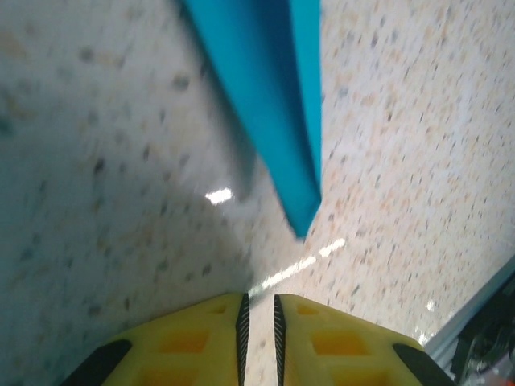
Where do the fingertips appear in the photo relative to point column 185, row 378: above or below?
Above
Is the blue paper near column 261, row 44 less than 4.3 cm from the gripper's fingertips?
No
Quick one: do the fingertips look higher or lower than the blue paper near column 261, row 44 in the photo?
Lower
